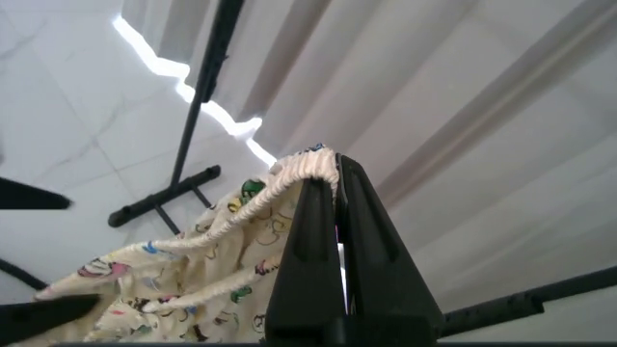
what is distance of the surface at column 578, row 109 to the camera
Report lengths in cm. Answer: 64.3 cm
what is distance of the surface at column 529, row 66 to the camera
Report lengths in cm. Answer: 67.5 cm
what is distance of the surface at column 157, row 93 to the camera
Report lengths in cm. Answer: 121.7 cm
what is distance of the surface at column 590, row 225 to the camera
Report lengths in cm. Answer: 70.5 cm
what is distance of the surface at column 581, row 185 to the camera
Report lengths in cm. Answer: 68.7 cm
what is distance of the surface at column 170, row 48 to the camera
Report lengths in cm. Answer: 136.6 cm
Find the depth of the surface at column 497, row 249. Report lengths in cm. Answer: 87.3 cm
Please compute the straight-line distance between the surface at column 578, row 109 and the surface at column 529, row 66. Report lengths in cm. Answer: 13.4 cm
